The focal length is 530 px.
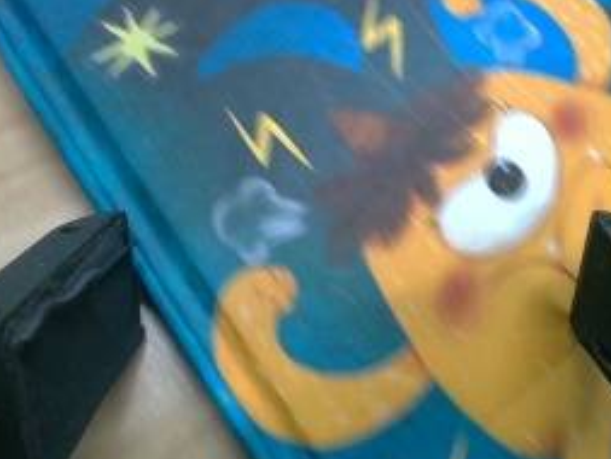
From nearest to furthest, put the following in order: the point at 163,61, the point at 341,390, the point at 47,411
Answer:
the point at 47,411, the point at 341,390, the point at 163,61

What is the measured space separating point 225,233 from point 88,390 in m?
0.034

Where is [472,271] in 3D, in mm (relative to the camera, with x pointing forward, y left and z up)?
(95, -31, -8)

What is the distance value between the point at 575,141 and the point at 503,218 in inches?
1.03

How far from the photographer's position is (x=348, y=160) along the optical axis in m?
0.102

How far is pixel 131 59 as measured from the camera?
105 mm

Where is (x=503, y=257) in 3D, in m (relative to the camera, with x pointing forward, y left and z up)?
(0.096, -0.037, -0.005)

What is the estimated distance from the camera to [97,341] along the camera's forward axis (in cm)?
7.5

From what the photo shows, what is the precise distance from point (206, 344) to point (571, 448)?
6.4 centimetres

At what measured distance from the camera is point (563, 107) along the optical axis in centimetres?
11.0

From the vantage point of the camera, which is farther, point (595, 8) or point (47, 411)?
point (595, 8)

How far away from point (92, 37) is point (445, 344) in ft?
0.294

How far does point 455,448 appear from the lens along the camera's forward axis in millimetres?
84

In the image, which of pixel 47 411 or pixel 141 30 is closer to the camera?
pixel 47 411

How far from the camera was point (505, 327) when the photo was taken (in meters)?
0.092

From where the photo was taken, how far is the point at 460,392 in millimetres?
87

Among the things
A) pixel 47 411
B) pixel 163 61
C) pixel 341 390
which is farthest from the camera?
pixel 163 61

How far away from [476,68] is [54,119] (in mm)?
88

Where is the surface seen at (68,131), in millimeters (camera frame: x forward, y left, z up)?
(103, 46, 19)

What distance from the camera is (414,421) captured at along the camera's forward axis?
0.084 meters

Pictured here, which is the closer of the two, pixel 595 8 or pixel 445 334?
pixel 445 334

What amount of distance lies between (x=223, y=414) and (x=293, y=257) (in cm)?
3.1

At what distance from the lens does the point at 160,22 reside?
0.358ft
